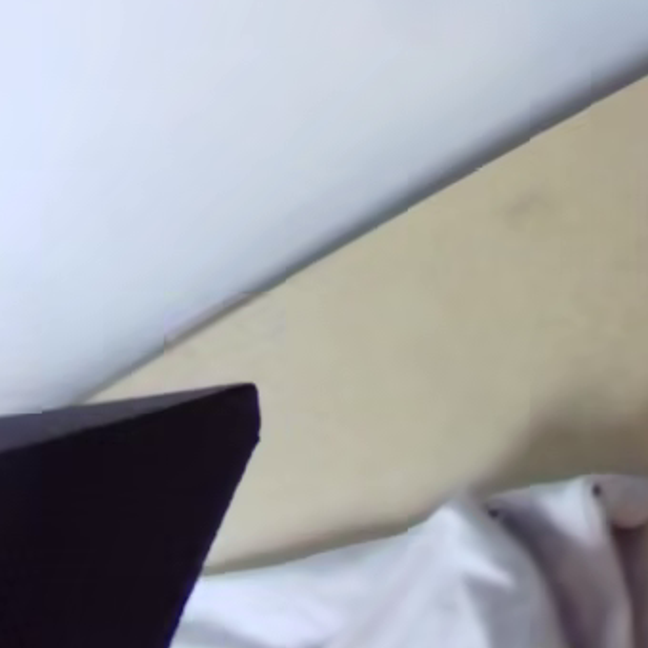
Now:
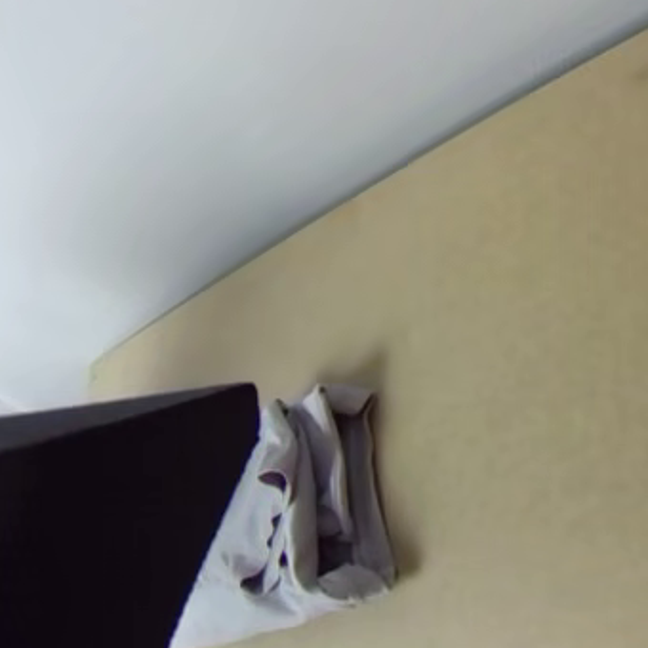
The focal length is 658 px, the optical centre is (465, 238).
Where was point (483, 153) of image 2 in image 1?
[320, 300]
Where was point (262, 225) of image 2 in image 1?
[95, 360]
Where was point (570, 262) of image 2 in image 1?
[425, 461]
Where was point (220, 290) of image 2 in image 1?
hidden
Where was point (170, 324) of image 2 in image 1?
hidden
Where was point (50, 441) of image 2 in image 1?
on the gripper
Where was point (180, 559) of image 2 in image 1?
on the gripper
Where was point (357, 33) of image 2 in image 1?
[155, 161]
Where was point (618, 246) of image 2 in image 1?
[483, 448]
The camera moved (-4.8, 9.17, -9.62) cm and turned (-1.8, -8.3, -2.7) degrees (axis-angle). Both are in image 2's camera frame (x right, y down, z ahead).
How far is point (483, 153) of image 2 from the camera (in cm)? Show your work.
Match in image 1: (320, 300)
Lens distortion: small
Without the rotation = (320, 300) rotated by (1.8, 8.3, 2.7) degrees = (416, 274)
Parallax in y = 274 − 153 = 121 px
Pixels from centre = 274 − 238 = 36 px
Depth = (focal length × move down − pixels from centre × move ahead) ÷ parallax = (658 × 9.17 − 36 × (-9.62)) ÷ 121 = (6033.86 − (-346.32)) ÷ 121 = 6380.18 ÷ 121 = 52.7 cm
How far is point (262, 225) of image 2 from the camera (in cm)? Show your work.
Match in image 1: (95, 360)
Lens distortion: too large to triangulate
Depth by eye ≈ 65.9 cm
